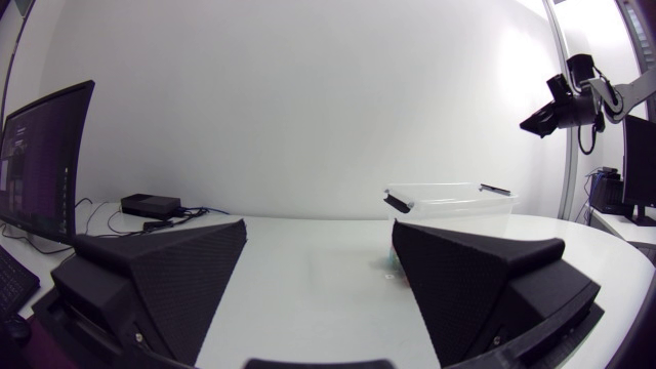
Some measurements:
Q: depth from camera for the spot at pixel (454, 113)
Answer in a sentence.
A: It's roughly 30.2 inches from the lens.
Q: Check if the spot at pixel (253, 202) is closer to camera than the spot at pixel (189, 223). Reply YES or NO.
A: NO
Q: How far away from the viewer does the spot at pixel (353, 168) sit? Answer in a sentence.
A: Its depth is about 31.3 inches.
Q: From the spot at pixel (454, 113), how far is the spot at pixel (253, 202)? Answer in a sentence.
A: I'd say 32.6 inches.
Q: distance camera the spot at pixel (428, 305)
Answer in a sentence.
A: Its depth is about 2.8 inches.
